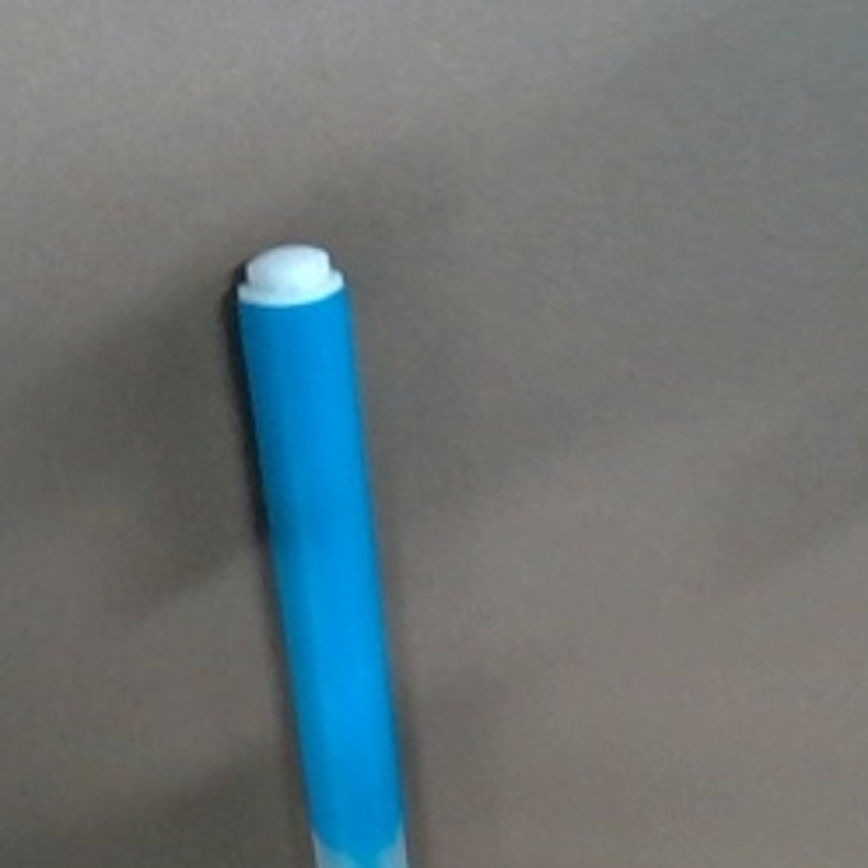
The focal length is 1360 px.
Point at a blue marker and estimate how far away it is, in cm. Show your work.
Pixel: (299, 362)
Opposite edges: (286, 641), (383, 630)
Size in the image = sqrt((383 - 286)**2 + (641 - 630)**2) = 98 px
True size ~ 1.5 cm
Depth = focal length * true size / size in the image = 1360 * 1.5 / 98 = 20.8 cm
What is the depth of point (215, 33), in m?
0.19
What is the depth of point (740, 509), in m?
0.22
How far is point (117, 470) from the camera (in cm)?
21.0
